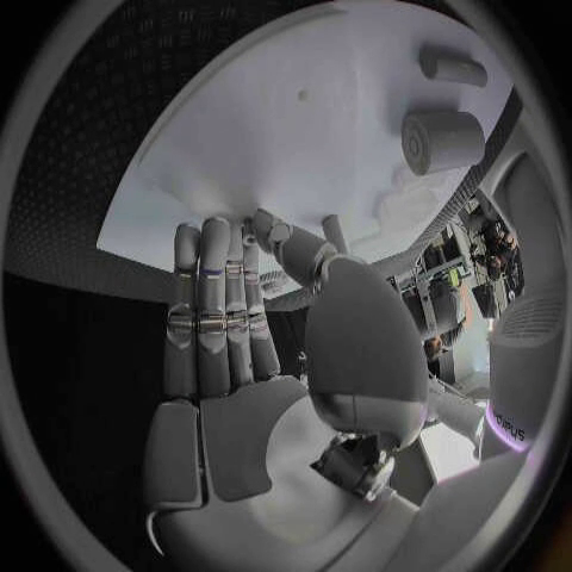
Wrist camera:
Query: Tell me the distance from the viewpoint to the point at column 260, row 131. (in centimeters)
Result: Around 6.7cm
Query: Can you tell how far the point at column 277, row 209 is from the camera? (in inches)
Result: Around 4.8in
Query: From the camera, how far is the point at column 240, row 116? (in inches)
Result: Around 2.2in
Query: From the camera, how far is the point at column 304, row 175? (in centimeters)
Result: Around 9.9cm
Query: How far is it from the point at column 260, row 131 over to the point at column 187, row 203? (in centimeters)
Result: Around 6.1cm
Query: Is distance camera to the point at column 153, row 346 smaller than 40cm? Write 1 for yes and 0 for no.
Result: 1
